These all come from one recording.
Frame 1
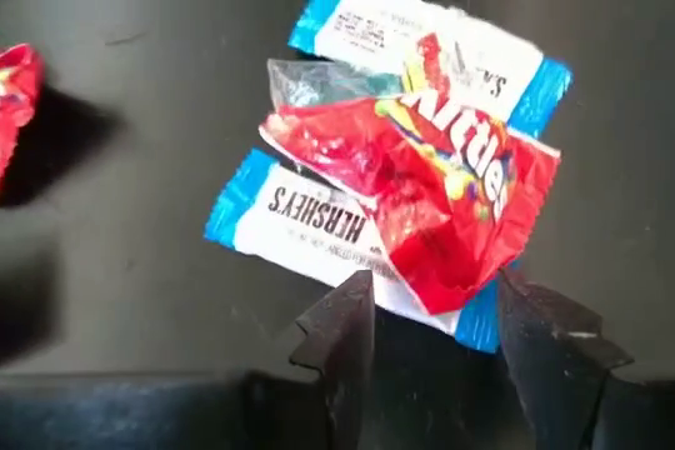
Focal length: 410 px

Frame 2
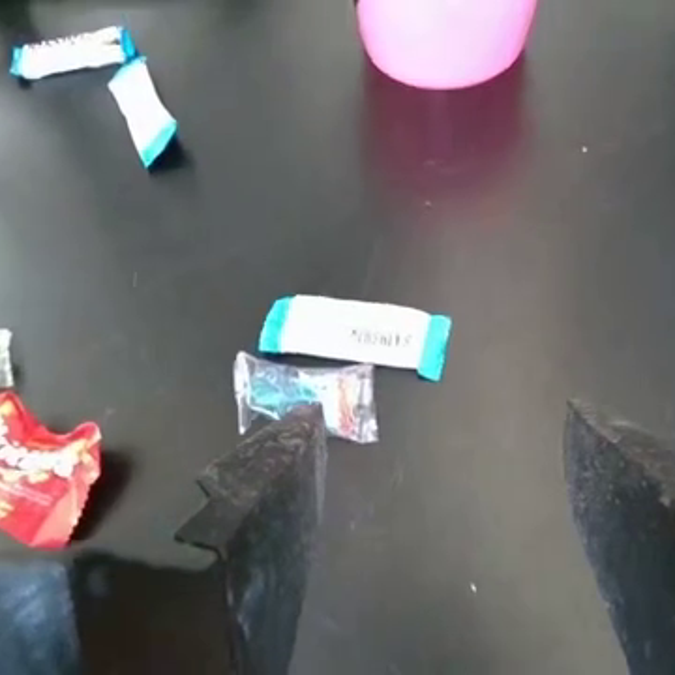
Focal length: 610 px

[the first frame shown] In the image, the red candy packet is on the right.
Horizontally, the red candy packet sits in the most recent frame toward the left.
